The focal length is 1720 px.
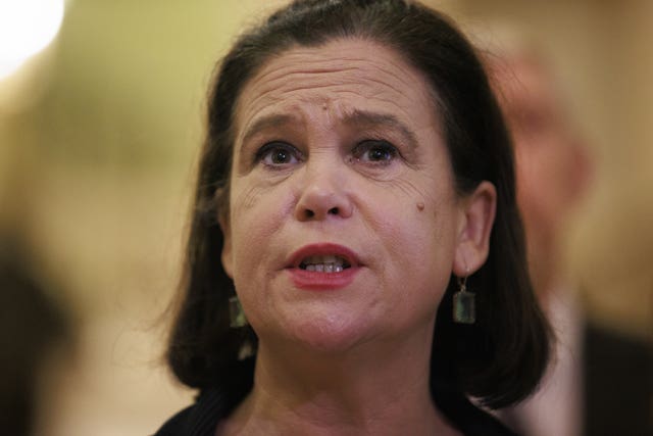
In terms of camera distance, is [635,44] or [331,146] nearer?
[331,146]

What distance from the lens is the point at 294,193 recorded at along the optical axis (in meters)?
3.33

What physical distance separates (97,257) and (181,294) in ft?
16.6

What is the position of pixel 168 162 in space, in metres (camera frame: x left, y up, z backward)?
(0.84, 0.29, -9.16)

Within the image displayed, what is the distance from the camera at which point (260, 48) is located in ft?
12.5

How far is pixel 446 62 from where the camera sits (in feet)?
12.4

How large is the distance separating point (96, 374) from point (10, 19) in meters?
1.78

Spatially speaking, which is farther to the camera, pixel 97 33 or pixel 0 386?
pixel 97 33

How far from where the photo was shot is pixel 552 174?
21.4ft

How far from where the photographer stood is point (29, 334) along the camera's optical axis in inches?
264

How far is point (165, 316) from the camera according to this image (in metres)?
4.36

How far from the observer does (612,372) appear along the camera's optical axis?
6.09m

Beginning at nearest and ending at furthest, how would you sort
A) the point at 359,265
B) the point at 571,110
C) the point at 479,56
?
the point at 359,265
the point at 479,56
the point at 571,110

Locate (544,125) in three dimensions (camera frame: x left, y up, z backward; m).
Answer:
(-0.82, 0.35, -6.51)

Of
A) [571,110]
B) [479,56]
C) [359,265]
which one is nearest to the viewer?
[359,265]

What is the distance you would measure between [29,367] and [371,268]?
354cm

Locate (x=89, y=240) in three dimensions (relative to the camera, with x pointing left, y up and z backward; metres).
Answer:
(1.28, -0.12, -9.29)

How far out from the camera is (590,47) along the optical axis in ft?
30.9

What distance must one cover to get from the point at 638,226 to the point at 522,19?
1.31m

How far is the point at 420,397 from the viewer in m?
3.75

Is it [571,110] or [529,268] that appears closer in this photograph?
[529,268]

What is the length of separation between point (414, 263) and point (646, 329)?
4089mm

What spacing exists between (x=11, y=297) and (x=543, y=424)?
7.16 ft
